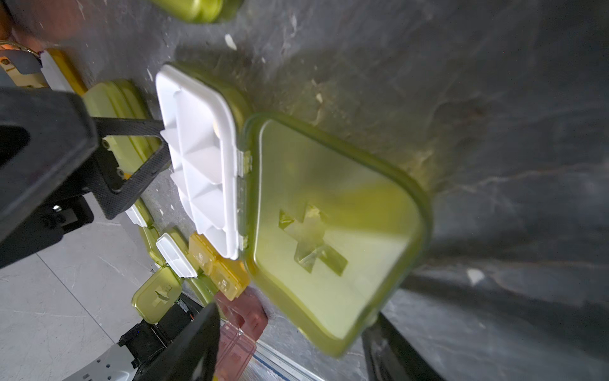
Distance of the point at [119, 85] from the lens? No need to be exact. About 157 mm
In this photo, does the point at [436, 324] lie less than 200 mm from the point the shot was taken from? Yes
What's the camera's distance to the point at [117, 67]? No need to be exact. About 169 mm
